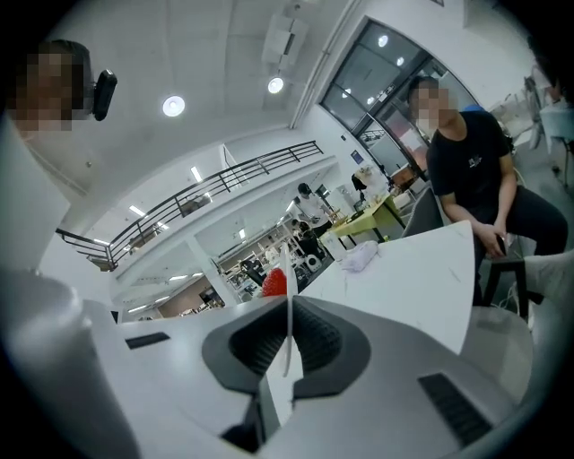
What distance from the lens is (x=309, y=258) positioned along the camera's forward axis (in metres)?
3.355

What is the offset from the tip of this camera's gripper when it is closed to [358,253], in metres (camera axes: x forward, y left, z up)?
(0.481, -0.324, -0.059)

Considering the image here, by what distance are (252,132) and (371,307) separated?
5852 mm

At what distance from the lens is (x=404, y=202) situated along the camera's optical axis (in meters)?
2.426

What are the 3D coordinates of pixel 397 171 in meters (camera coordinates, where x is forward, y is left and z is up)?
(3.286, -3.257, 1.746)

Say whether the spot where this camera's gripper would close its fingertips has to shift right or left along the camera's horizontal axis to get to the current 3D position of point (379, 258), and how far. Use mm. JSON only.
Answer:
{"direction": "right", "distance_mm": 411}

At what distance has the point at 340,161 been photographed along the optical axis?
15.830 ft

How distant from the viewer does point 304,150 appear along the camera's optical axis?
16.246 ft

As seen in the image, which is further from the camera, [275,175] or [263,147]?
[263,147]

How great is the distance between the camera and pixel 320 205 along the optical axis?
8.575 ft

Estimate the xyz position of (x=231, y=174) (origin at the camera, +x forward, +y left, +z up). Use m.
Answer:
(3.835, 1.802, 1.700)

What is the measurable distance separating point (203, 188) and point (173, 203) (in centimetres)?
100.8

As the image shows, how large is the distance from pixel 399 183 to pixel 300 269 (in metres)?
3.944

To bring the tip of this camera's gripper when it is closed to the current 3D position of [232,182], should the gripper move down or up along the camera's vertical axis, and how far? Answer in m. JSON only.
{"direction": "up", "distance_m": 1.539}

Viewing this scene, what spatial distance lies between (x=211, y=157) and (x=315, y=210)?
17.709ft

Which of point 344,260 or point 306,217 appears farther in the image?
point 306,217

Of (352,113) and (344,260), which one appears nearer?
(344,260)

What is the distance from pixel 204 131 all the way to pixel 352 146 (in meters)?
5.174

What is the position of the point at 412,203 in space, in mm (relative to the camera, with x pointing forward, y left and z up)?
(2574, -2924, 607)

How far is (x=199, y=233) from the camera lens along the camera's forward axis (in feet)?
10.160

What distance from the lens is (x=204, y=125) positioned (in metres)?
3.522

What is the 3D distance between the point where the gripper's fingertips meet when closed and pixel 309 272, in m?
3.446

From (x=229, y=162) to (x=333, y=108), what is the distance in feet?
15.098

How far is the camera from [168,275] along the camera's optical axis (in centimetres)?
417.1

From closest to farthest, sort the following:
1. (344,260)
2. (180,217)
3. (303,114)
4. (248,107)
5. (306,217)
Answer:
(344,260) → (306,217) → (180,217) → (248,107) → (303,114)

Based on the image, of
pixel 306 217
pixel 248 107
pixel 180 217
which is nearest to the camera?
pixel 306 217

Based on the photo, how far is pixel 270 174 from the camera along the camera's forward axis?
382.6 centimetres
